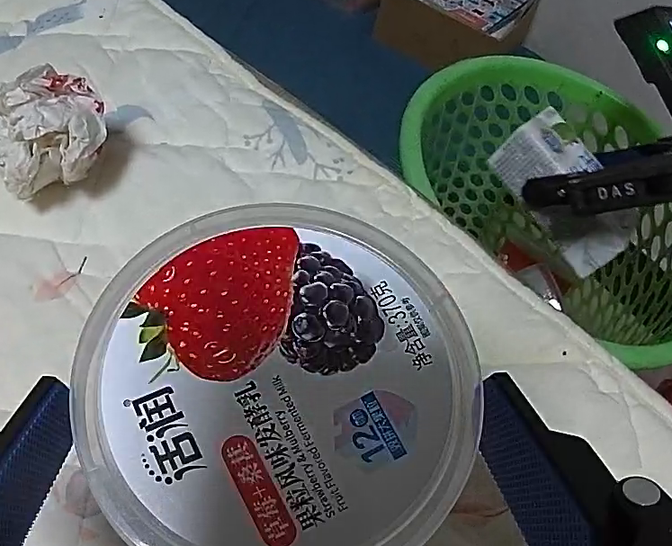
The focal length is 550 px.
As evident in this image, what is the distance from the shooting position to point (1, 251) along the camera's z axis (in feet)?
0.677

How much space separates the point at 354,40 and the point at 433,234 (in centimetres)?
70.3

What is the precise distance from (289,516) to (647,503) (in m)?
0.064

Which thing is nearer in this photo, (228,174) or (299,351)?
(299,351)

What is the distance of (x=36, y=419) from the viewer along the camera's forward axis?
0.296 feet

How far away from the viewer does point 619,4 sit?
79.2cm

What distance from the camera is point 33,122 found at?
0.618 feet

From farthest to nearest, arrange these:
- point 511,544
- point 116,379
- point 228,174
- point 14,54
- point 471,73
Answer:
1. point 471,73
2. point 14,54
3. point 228,174
4. point 511,544
5. point 116,379

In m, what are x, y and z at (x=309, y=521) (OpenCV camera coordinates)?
(-0.004, 0.048, 0.099)

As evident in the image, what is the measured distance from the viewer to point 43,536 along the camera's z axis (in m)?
0.152

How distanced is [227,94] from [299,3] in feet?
2.373

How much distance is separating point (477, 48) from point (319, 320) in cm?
78.6

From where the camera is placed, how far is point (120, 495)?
0.096 meters

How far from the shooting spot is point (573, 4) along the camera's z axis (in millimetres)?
856

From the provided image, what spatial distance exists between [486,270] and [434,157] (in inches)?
8.40

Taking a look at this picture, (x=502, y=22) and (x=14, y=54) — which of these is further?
(x=502, y=22)

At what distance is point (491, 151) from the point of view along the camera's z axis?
47.9 centimetres

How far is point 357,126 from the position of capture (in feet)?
2.439

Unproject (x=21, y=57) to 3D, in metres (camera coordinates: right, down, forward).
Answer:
(-0.187, -0.129, 0.275)

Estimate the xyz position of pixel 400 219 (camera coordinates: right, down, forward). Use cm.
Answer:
(3.0, -2.4, 25.4)

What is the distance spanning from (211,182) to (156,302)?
0.142m

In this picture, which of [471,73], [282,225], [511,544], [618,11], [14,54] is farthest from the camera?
[618,11]

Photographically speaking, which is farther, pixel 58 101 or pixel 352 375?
pixel 58 101
